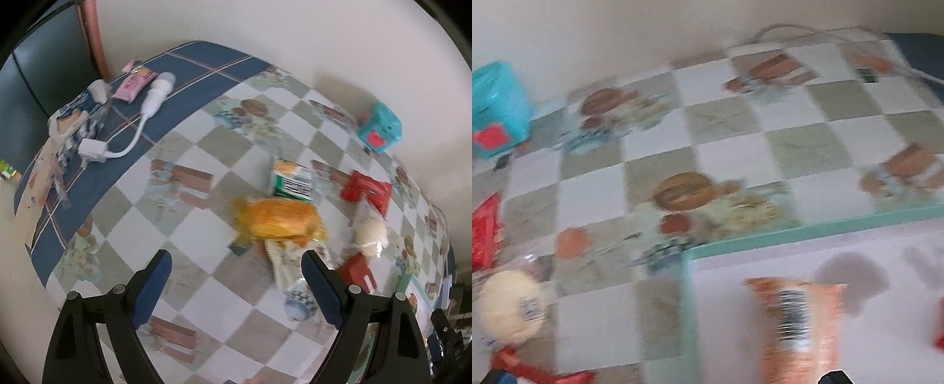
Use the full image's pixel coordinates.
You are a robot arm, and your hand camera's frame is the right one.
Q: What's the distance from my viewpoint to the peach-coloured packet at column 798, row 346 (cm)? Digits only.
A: 17.5
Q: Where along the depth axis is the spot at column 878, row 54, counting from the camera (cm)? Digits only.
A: 38.7
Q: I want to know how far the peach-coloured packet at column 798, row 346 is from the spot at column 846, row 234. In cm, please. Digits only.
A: 10.1
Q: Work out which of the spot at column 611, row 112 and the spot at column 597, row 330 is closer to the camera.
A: spot at column 597, row 330
